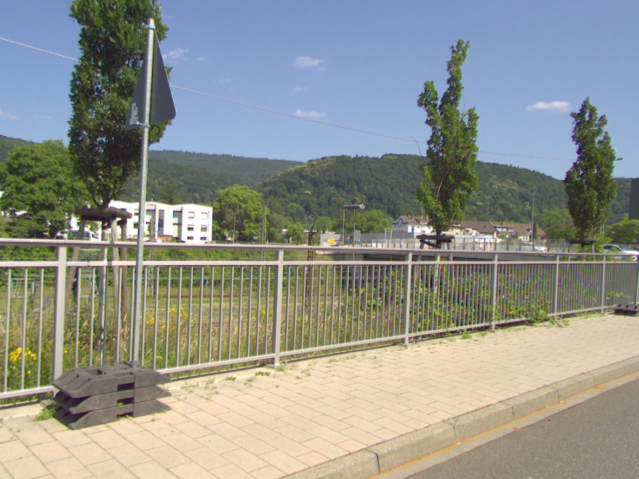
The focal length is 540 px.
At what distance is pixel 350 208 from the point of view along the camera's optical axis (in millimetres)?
34899

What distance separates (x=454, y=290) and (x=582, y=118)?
31.2 ft

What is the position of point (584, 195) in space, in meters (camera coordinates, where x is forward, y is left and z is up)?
(16.05, -7.16, 1.17)

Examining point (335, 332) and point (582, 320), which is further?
point (582, 320)

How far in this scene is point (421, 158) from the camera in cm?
1139

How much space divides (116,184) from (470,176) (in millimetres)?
7576

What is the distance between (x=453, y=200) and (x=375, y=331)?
370 cm

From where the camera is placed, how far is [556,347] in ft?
26.2

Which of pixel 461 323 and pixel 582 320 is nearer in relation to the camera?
pixel 461 323

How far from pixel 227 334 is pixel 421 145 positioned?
5865mm

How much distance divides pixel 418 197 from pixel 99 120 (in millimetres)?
6867

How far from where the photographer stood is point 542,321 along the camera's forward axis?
10569 millimetres

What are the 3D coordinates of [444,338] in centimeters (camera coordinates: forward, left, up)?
(840, -183, -143)

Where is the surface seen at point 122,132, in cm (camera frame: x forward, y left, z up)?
(589, 225, 117)

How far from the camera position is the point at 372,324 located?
8811 mm

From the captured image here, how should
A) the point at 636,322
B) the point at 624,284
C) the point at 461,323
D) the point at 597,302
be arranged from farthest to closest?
the point at 624,284
the point at 597,302
the point at 636,322
the point at 461,323

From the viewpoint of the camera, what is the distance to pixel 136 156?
6.12 metres

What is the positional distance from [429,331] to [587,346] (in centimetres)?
223

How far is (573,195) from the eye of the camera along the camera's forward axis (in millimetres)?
16578

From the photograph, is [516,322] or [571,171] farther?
[571,171]

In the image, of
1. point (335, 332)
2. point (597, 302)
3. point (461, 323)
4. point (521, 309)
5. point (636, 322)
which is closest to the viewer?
point (335, 332)

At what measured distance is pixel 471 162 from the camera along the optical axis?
11161 millimetres

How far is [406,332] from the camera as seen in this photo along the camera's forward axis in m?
8.55
